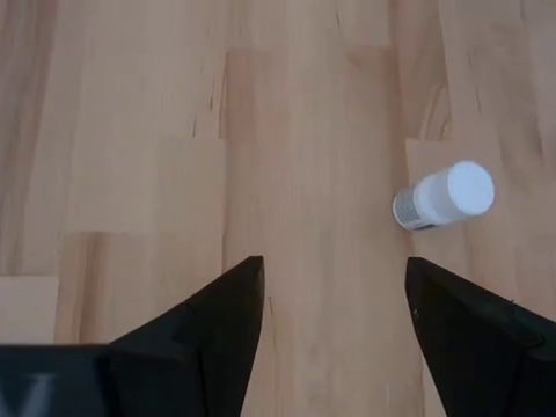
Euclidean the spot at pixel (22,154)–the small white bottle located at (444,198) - 25.5 centimeters.
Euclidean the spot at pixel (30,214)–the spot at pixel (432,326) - 23.3 centimeters.
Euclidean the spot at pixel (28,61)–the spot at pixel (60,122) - 4.4 centimeters.
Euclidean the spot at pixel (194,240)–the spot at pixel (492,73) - 29.7 centimeters.
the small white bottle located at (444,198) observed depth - 22.0 centimeters.
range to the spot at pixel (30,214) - 23.0 centimeters.
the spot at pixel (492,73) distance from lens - 32.4 centimeters.
